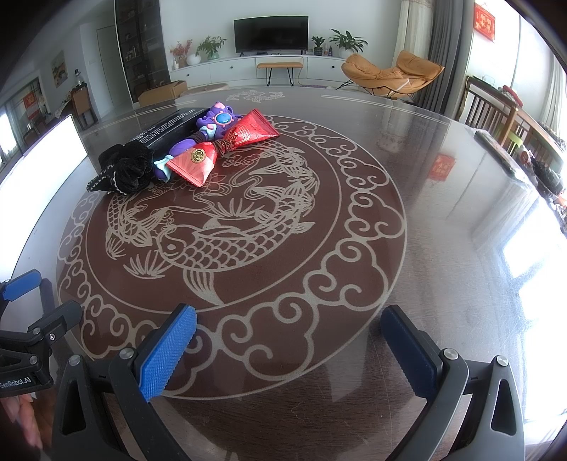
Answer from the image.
Q: Tell which is farther away: the spot at (342, 312) or the spot at (343, 129). Answer in a sentence.
A: The spot at (343, 129) is further away.
Q: Which one is farther, camera-wise: the spot at (358, 223) or the spot at (260, 174)? Answer in a sentence.
A: My answer is the spot at (260, 174).
Q: I'd like the distance from the camera to the spot at (129, 159). Tell me briefly.
A: Roughly 153 mm from the viewpoint.
